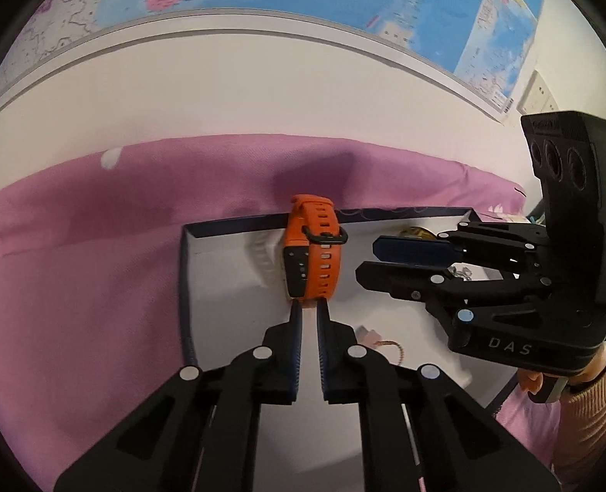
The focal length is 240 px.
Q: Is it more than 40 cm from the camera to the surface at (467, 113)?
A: no
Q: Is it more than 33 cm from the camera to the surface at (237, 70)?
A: no
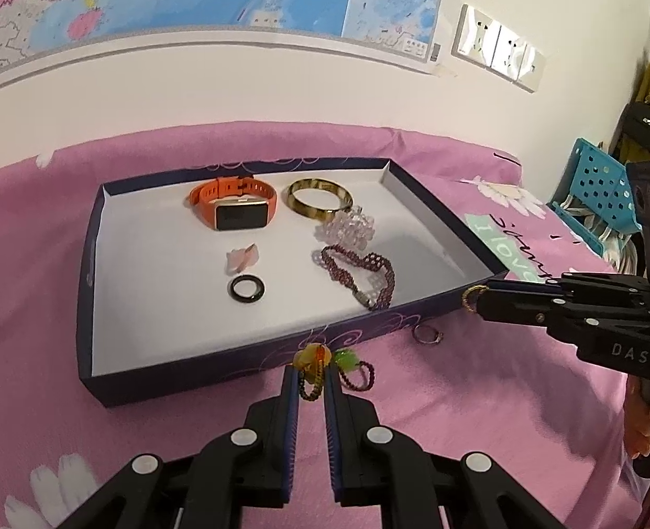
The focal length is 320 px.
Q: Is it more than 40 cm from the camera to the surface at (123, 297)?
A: no
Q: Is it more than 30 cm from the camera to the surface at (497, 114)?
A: yes
